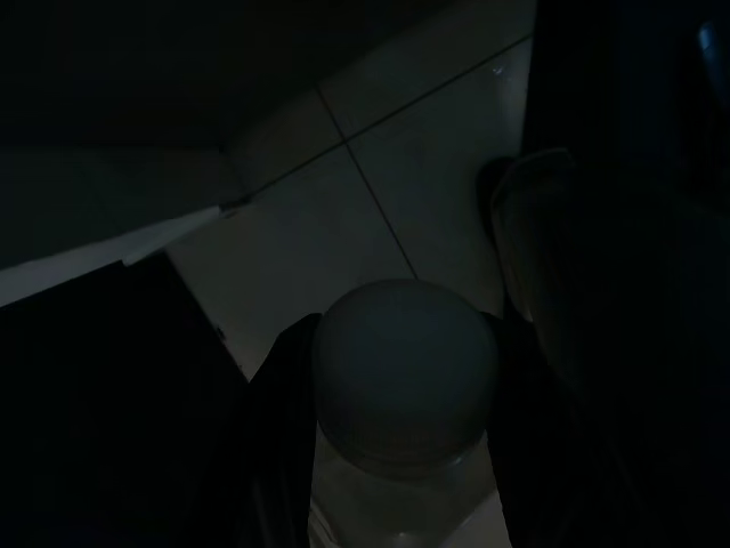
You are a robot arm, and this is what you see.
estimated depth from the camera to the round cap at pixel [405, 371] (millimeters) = 79
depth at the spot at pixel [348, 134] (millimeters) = 609
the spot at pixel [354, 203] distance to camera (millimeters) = 639
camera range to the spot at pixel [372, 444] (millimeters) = 79
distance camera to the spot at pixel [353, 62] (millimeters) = 572
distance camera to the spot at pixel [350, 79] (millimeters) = 586
